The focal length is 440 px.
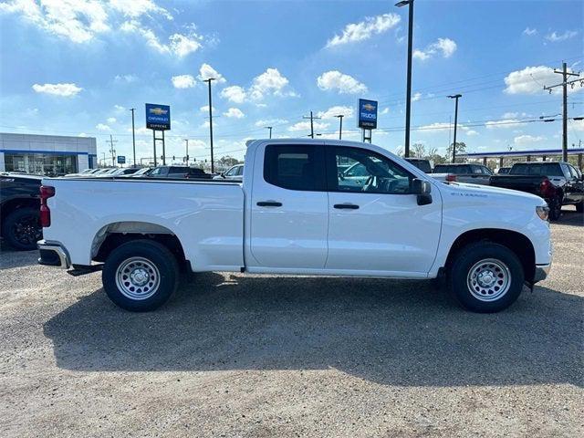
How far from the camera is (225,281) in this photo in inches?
250

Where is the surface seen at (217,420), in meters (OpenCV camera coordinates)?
(-0.51, 1.38, 3.00)

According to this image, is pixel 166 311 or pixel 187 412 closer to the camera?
pixel 187 412

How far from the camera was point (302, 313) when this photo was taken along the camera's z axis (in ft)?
16.5

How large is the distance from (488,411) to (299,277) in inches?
146

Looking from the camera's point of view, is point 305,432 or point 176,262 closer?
point 305,432

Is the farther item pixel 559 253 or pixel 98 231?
pixel 559 253

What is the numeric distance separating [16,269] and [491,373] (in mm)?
7109

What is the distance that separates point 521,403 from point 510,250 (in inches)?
84.4

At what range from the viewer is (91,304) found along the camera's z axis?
536 centimetres

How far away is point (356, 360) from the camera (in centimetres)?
386

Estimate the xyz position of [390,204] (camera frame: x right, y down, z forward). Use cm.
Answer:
(107, -15, 477)

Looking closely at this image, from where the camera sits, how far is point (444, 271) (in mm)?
4969

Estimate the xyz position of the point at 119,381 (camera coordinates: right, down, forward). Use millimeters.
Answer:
(-1394, 1313, 3531)

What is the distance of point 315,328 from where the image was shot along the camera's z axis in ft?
15.1

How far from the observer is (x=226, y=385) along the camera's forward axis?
347cm

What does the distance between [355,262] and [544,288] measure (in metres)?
3.09

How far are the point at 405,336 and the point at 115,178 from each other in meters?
3.78

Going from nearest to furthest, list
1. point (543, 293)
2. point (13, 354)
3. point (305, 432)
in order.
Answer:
point (305, 432), point (13, 354), point (543, 293)

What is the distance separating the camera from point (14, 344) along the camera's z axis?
4258 mm

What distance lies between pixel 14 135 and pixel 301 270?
54943mm

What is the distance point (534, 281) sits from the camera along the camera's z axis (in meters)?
4.99

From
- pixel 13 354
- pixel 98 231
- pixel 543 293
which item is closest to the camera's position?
pixel 13 354
